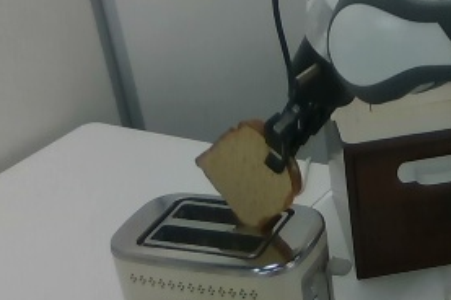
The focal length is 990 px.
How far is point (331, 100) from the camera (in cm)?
99.5
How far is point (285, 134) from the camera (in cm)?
100.3
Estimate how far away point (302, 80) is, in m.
0.99
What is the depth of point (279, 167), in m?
1.10
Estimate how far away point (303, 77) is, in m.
0.99
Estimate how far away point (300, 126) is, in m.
1.03
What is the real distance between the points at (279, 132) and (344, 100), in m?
0.07
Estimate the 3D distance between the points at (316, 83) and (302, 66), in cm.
2.3
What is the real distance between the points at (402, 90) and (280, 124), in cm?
22.9
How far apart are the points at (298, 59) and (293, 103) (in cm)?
4.6
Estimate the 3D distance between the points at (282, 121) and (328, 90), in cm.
5.9
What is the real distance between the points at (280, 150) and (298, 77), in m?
0.09
